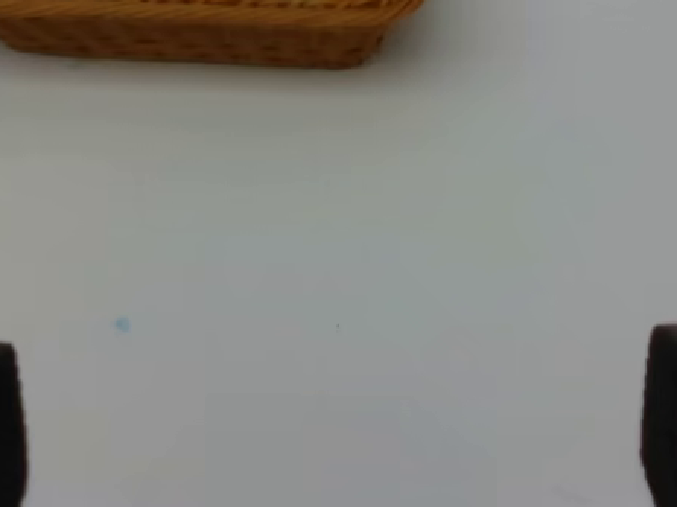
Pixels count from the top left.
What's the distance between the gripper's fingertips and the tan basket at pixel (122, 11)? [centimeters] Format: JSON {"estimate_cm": 40.1}
